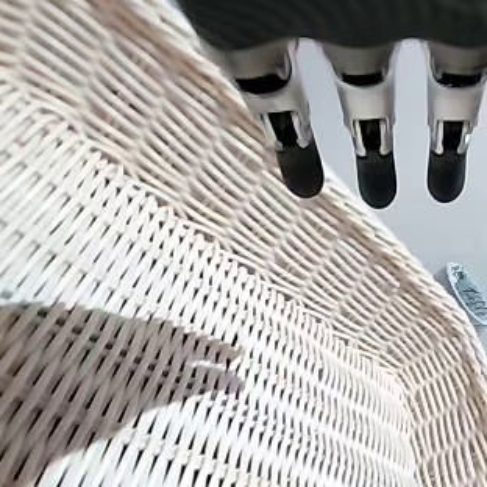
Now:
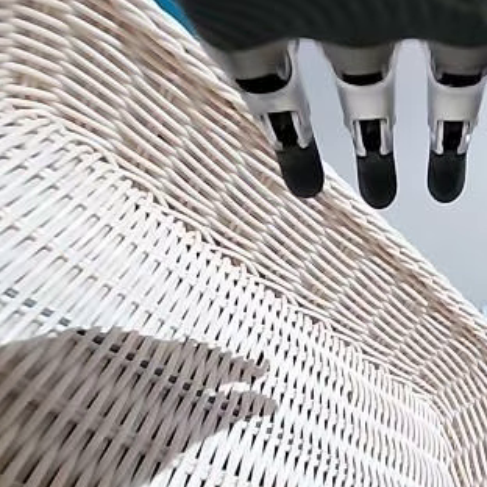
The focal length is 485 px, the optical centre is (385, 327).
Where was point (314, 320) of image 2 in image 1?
[287, 297]
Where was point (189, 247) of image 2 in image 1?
[162, 223]
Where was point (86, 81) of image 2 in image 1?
[51, 45]
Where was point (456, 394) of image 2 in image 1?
[420, 369]
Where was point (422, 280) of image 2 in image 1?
[395, 262]
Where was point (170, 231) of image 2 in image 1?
[142, 207]
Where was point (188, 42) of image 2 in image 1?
[165, 12]
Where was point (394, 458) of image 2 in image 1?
[357, 430]
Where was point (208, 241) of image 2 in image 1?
[180, 216]
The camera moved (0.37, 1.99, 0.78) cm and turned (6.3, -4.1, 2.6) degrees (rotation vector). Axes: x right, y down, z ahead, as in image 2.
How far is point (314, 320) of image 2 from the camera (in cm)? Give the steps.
Match in image 1: (287, 297)
Lens distortion: small
With the camera's turn undone = (287, 297) rotated by (-6.3, 4.1, -2.6) degrees = (323, 354)
Parallax in y = 354 - 320 = 34 px
Pixels from centre = 354 - 327 = 27 px
Depth = (focal length * move down - pixels from centre * move ahead) / parallax = (485 * 1.99 - 27 * 0.78) / 34 = (965.15 - 21.06) / 34 = 944.09 / 34 = 27.8 cm
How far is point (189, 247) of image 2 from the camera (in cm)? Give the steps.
Match in image 1: (162, 223)
Lens distortion: small
With the camera's turn undone = (162, 223) rotated by (-6.3, 4.1, -2.6) degrees = (203, 289)
Parallax in y = 289 - 247 = 42 px
Pixels from centre = 289 - 327 = -38 px
Depth = (focal length * move down - pixels from centre * move ahead) / parallax = (485 * 1.99 - (-38) * 0.78) / 42 = (965.15 - (-29.64)) / 42 = 994.79 / 42 = 23.7 cm
